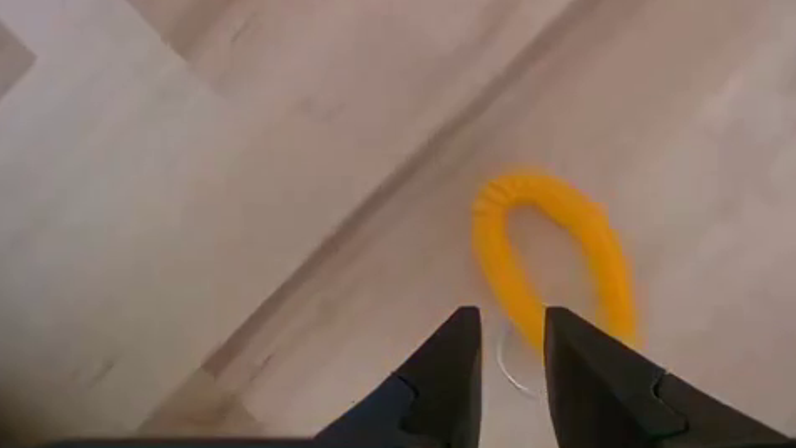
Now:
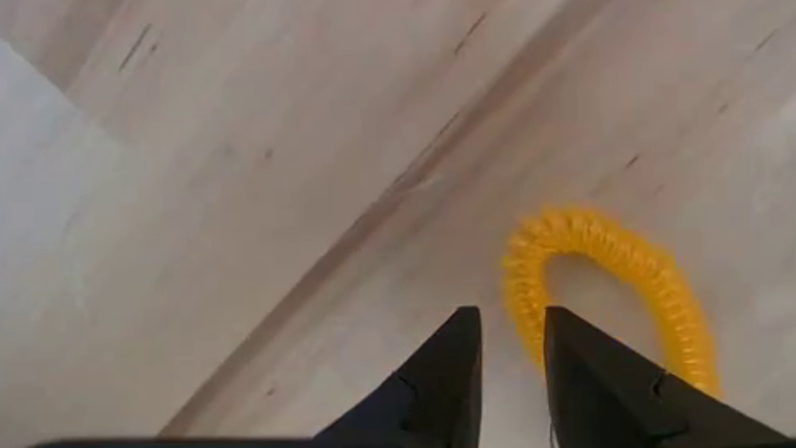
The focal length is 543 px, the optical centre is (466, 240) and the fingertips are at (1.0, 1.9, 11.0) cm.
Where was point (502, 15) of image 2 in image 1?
[517, 19]
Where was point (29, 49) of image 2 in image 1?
[163, 26]
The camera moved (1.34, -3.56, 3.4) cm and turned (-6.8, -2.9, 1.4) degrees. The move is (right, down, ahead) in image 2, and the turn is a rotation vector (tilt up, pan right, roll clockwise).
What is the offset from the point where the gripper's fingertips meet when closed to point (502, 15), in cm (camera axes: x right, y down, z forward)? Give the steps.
In image 1: (517, 19)
Lens distortion: small
With the camera's turn undone = (517, 19) rotated by (6.8, 2.9, -1.4) degrees = (542, -64)
Shift in y = -64 - 15 = -79 px
Pixels from centre = -64 - 240 = -304 px
Depth = (focal length * move down - pixels from centre * move ahead) / shift = (543 * (-3.56) - (-304) * 3.4) / (-79) = (-1933.08 - (-1033.6)) / (-79) = -899.48 / (-79) = 11.4 cm
Right of the camera = (x - centre x) * depth / focal length = (502 - 466) * 11.4 / 543 = 0.8 cm
Down from the camera = (y - centre y) * depth / focal length = (15 - 240) * 11.4 / 543 = -4.7 cm
Offset = (right, down, depth) - fingertips = (0.8, -4.7, 11.4) - (1.0, 1.9, 11.0) = (-0.2, -6.6, 0.4) cm
Between the fingers? no
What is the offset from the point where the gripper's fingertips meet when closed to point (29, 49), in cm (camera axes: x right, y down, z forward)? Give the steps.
In image 1: (163, 26)
Lens distortion: small
With the camera's turn undone = (163, 26) rotated by (6.8, 2.9, -1.4) degrees = (177, -38)
Shift in x = 177 - 29 = 148 px
Pixels from centre = 177 - 466 = -289 px
Depth = (focal length * move right - pixels from centre * move ahead) / shift = (543 * 1.34 - (-289) * 3.4) / 148 = (727.62 - (-982.6)) / 148 = 1710.22 / 148 = 11.6 cm
Right of the camera: about -9.5 cm
Down from the camera: about -4.1 cm
Offset = (right, down, depth) - fingertips = (-9.5, -4.1, 11.6) - (1.0, 1.9, 11.0) = (-10.5, -6.0, 0.6) cm
Between the fingers? no
